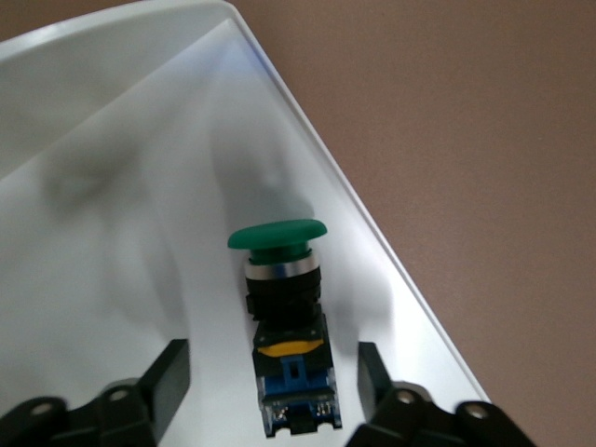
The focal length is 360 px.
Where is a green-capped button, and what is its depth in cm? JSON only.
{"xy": [274, 242], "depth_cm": 13.3}
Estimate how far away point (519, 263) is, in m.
0.23
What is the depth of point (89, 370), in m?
0.17
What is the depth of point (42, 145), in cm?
15.3
